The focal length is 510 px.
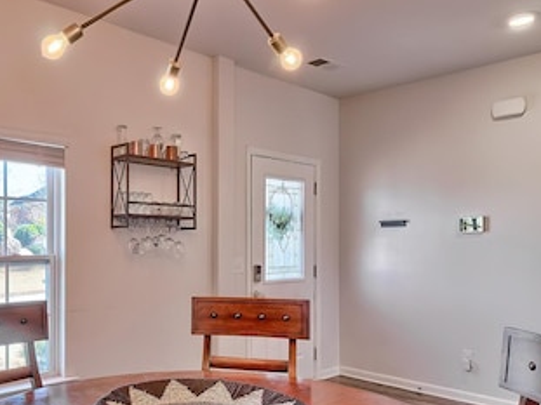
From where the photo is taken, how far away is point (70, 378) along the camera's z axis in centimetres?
284

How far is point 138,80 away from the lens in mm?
3429

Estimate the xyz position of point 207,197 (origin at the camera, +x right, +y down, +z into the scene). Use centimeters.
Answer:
(-48, -3, 381)

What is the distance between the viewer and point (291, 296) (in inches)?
176

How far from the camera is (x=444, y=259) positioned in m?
4.52

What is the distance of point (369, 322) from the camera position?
4910 mm

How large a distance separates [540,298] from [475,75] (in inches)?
71.2

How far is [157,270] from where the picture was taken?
341 cm

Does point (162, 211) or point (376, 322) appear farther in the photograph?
point (376, 322)

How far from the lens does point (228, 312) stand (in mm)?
2131

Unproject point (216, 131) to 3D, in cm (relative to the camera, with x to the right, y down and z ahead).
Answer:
(-42, -52, 387)

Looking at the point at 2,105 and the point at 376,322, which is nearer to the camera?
the point at 2,105

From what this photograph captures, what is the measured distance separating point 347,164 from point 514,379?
3.85 m

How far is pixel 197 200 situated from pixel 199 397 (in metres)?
2.38

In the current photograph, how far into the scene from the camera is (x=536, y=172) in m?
4.17

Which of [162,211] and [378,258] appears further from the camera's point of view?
[378,258]

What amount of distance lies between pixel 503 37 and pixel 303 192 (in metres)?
1.87

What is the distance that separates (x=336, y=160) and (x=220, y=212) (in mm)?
1804

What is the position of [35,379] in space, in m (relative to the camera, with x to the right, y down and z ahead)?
(-0.90, 0.68, 1.81)

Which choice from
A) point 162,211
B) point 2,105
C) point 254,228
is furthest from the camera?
point 254,228

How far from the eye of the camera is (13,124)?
272cm

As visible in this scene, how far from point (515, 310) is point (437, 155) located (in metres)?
1.39

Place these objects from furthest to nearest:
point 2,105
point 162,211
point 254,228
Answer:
point 254,228
point 162,211
point 2,105
